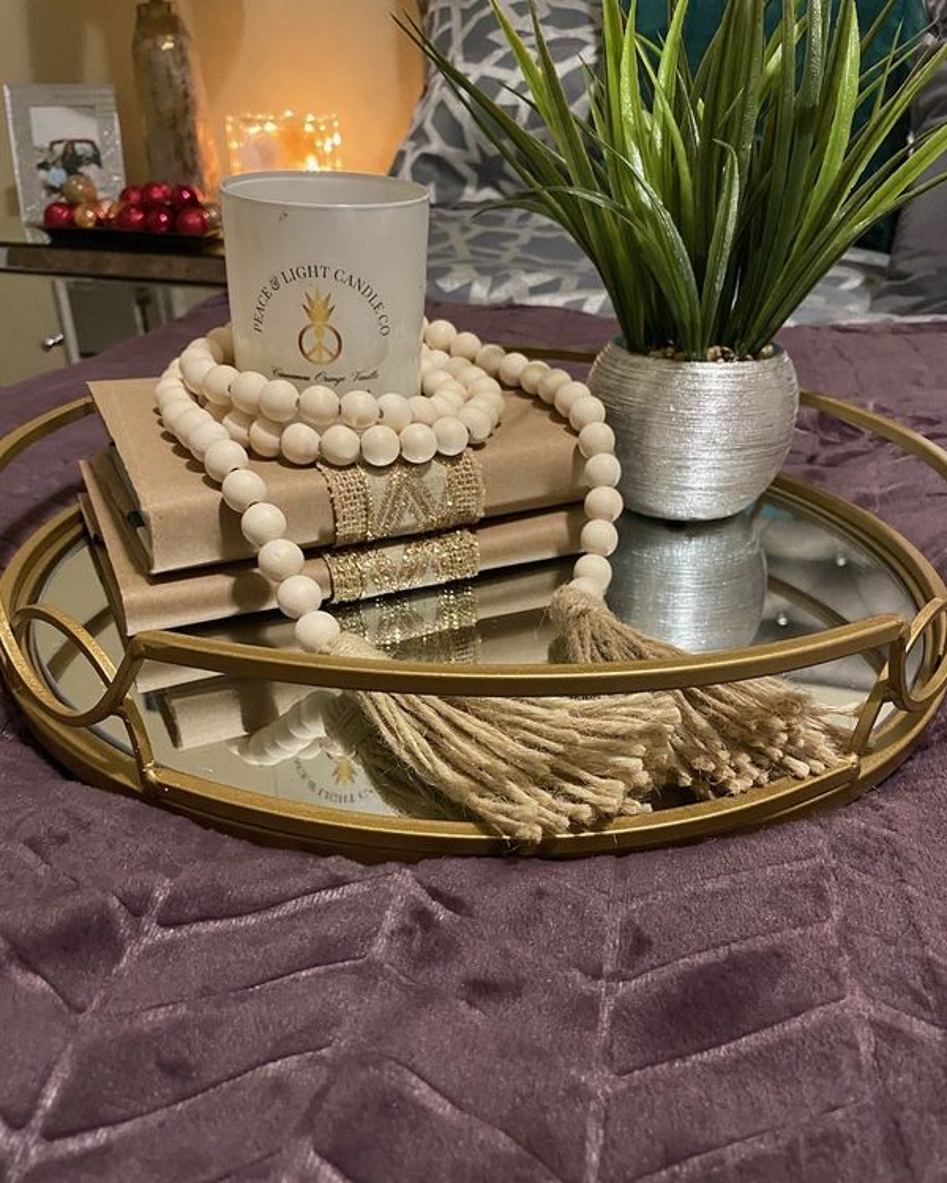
The silver textured planter located at (696, 429) is approximately 8.3 centimeters in width.
The glass candle holder located at (327, 278) is approximately 8.9 centimeters in width.
A ruler laid along the beige linen-covered book located at (327, 568) would read about 20.3 centimeters.
